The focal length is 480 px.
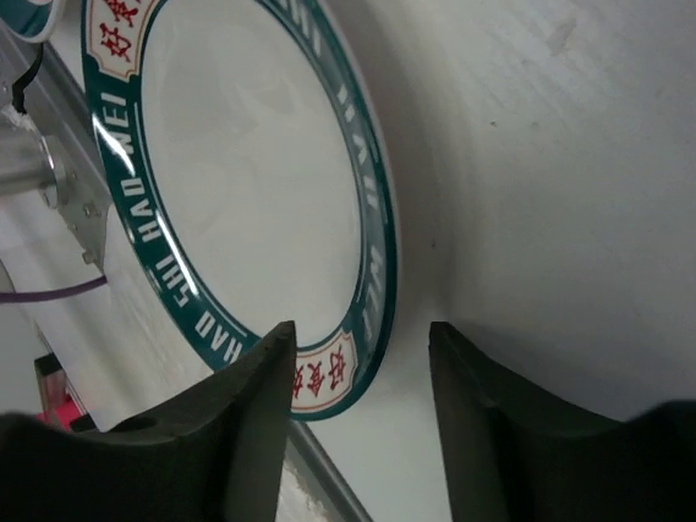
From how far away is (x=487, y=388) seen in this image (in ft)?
0.29

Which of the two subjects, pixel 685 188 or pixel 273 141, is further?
pixel 273 141

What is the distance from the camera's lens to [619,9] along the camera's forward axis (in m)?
0.09

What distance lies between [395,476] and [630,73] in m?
0.17

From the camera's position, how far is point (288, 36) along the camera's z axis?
14.2cm

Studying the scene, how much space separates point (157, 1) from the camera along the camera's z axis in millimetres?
184

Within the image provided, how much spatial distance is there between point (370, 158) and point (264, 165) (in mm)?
66

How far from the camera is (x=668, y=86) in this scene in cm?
8.7

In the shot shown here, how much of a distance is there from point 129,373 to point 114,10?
13.70 inches

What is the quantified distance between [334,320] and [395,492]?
86 mm

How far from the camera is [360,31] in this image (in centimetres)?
13.3

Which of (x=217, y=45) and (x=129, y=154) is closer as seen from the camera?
(x=217, y=45)

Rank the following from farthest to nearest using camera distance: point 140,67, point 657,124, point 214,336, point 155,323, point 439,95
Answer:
1. point 155,323
2. point 214,336
3. point 140,67
4. point 439,95
5. point 657,124

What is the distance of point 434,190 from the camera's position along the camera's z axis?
5.28 inches

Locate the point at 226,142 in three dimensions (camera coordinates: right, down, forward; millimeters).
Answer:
(-48, -47, 191)

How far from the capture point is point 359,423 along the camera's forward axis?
20.7cm

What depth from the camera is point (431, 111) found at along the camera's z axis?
12.6 centimetres

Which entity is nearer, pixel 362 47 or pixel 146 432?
pixel 146 432

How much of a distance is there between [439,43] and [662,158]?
5.8 cm

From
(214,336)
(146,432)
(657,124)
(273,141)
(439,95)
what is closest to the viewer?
(146,432)

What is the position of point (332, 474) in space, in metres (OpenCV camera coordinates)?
(-0.008, 0.109, 0.245)

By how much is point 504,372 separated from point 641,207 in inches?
1.77

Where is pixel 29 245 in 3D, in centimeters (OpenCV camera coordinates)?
(-36.8, -1.9, 56.7)
